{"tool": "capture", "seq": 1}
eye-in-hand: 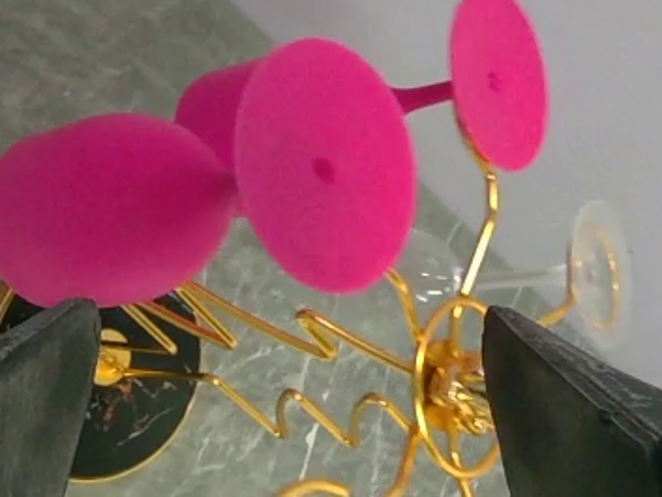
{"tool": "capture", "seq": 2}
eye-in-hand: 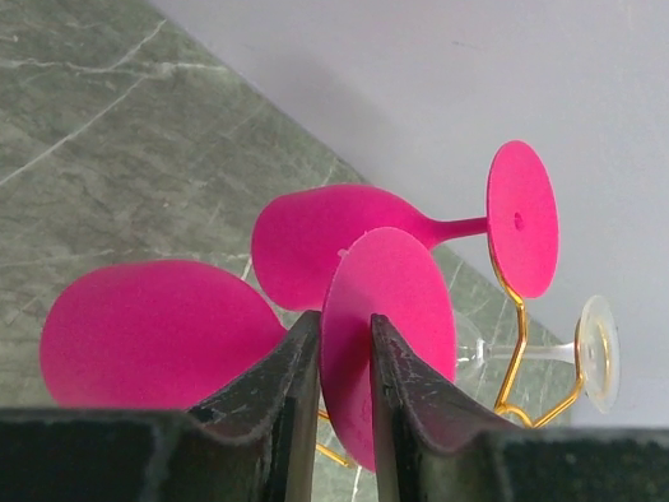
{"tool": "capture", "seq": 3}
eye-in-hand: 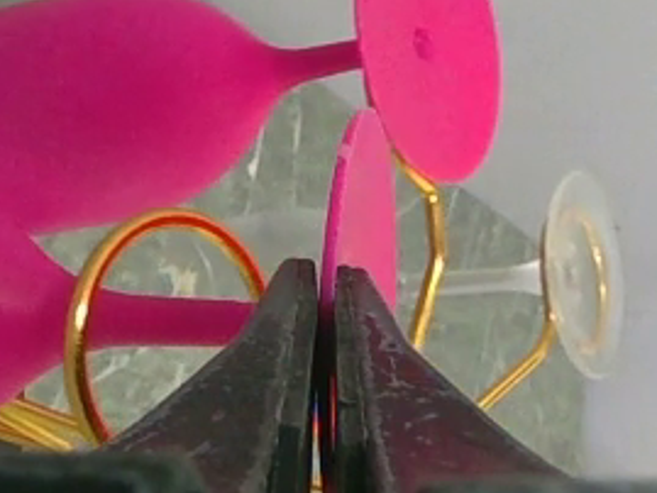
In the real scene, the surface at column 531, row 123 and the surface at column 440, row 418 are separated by 0.666 meters, point to point.
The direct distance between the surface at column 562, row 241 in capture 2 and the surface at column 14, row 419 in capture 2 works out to 0.664 meters.
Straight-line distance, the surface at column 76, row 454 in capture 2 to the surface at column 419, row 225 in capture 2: 0.248 meters.
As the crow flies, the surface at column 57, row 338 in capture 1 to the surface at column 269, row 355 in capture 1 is 0.471 meters.
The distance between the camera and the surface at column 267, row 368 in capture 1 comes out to 0.594 meters.
